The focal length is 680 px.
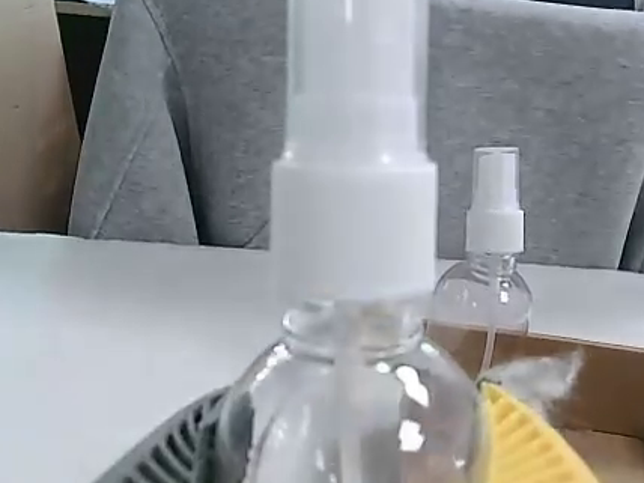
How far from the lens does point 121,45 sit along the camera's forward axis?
1.500 ft

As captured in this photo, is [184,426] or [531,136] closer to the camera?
[184,426]

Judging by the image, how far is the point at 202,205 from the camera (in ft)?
1.702

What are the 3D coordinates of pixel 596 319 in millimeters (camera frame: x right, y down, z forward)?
(181, 52, 446)

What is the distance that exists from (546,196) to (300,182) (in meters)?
0.408

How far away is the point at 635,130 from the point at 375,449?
1.340 feet

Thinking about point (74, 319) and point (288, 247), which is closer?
point (288, 247)

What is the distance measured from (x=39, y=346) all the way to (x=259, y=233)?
18.4 cm

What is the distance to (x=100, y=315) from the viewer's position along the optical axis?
1.321 feet

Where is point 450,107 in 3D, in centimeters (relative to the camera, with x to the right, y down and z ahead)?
(8.4, -8.8, 44.7)

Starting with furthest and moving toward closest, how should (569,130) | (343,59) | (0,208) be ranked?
(0,208) → (569,130) → (343,59)

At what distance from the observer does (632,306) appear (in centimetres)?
46.4

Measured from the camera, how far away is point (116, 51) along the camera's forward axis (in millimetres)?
460

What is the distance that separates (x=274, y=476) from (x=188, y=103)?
1.281 feet

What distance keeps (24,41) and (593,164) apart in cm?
111.2

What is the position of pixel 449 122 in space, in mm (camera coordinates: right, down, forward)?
(85, -79, 453)

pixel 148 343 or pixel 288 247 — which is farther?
pixel 148 343

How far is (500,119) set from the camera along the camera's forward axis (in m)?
0.452

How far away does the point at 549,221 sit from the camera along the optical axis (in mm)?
497

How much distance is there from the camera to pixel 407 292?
0.116 metres

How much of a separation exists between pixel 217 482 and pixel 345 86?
79 millimetres

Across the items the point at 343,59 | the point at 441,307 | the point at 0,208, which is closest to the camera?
the point at 343,59

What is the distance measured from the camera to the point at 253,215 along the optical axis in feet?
1.652
